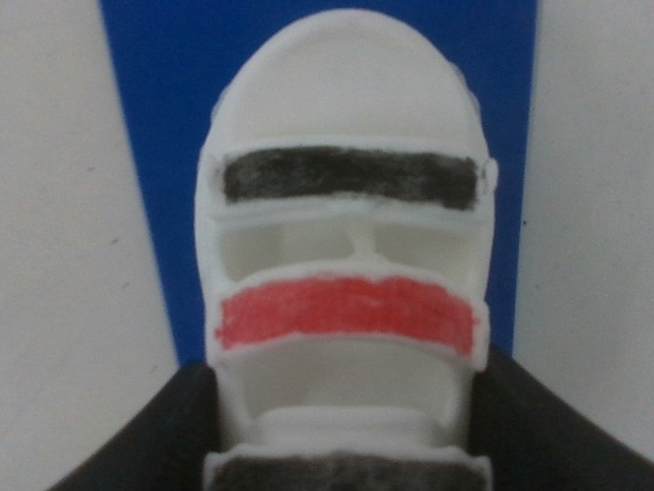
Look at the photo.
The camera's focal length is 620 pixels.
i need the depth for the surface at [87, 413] About 175 millimetres
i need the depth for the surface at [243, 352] About 90 millimetres
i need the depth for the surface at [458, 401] About 95 millimetres
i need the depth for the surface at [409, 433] About 88 millimetres
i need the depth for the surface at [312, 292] About 88 millimetres
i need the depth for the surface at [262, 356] About 89 millimetres
